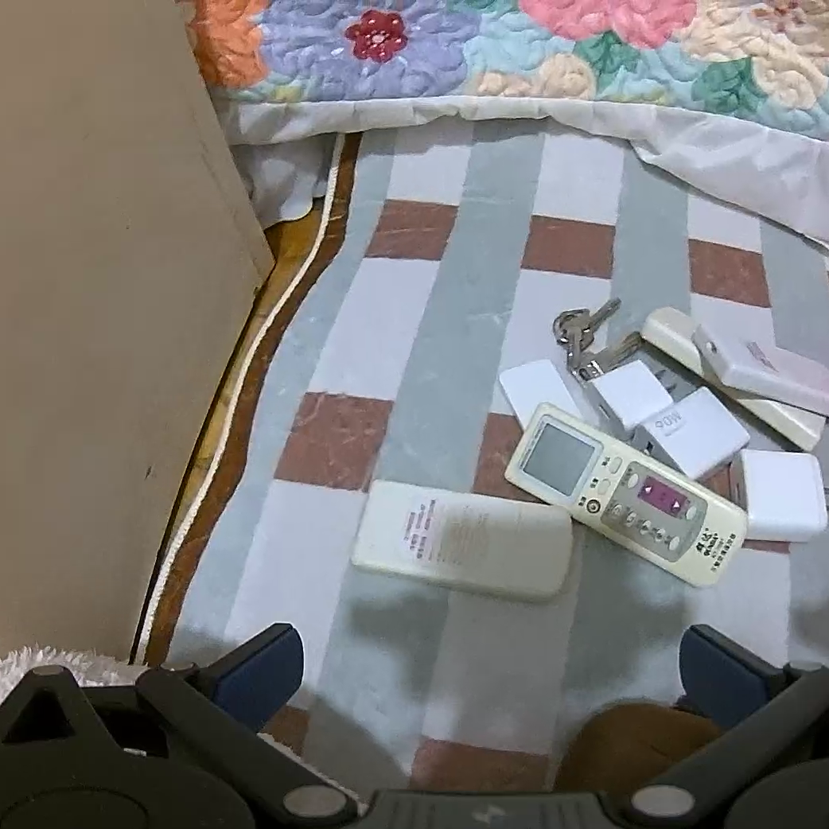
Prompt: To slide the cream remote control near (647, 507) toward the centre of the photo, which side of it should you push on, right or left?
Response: Right

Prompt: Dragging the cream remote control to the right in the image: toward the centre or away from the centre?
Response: Away from the centre

